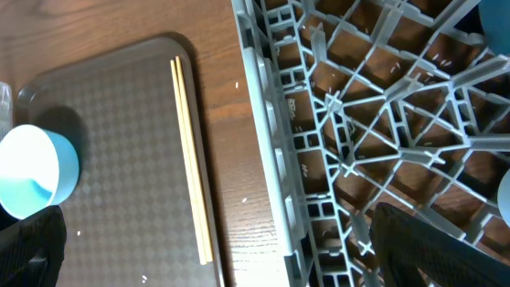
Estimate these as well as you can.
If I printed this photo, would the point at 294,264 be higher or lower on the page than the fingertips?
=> The point at 294,264 is lower in the photo.
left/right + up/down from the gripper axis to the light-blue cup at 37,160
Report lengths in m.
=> Move the gripper 0.267 m left and 0.157 m down.
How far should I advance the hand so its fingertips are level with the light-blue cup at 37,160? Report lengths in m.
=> About 0.290 m, forward only.
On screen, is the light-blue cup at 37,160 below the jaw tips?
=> No.
